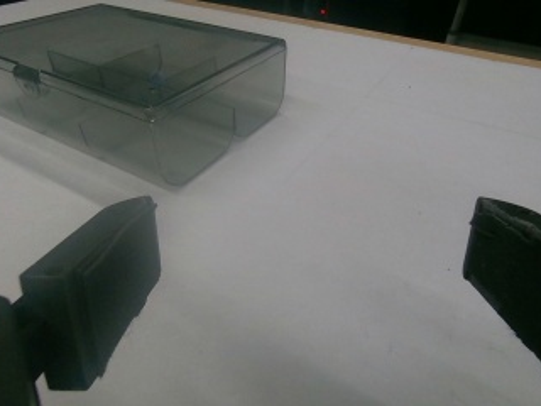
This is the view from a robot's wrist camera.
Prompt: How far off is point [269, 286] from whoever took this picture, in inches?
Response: Approx. 5.9 in

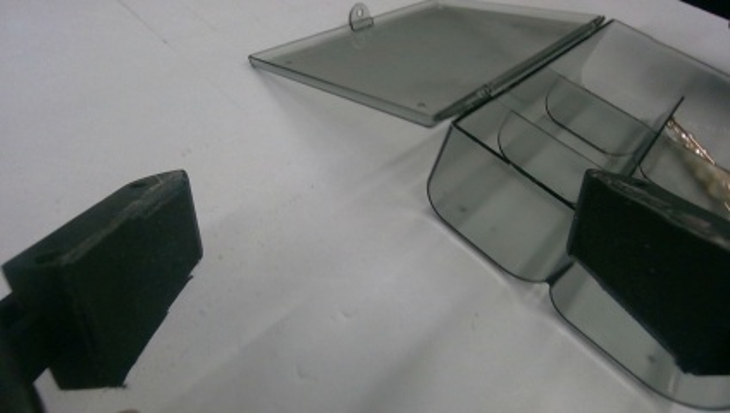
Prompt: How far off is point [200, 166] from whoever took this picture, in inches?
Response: Approx. 6.2 in

